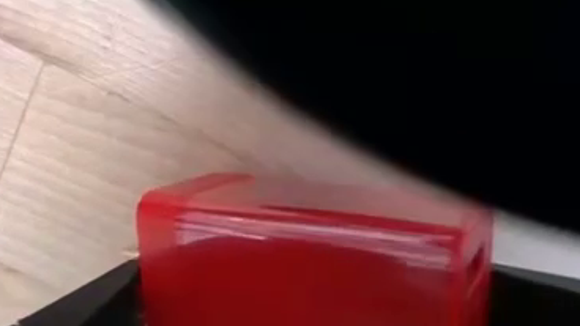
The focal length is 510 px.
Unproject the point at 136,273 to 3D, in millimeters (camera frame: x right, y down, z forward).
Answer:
(-29, 21, 93)

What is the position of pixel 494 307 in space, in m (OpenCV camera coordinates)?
(0.034, 0.025, 0.088)

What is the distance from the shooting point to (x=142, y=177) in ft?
0.359

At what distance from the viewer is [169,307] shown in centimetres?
8.9

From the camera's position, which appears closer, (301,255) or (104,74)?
(301,255)

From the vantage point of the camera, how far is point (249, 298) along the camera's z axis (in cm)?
8.5

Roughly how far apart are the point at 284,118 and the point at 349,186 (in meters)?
0.020

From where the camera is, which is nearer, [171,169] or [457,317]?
[457,317]

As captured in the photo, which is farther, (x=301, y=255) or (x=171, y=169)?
(x=171, y=169)

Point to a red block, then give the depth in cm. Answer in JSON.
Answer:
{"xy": [320, 318], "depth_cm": 8.2}

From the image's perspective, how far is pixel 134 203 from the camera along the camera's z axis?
11.0cm

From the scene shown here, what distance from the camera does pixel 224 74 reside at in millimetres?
106

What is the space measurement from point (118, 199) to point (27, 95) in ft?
0.095

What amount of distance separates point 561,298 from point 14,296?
110 mm

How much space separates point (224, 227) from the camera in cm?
8.4

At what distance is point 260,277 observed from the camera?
0.084m

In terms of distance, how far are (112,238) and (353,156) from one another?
56 mm

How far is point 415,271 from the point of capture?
3.02 inches
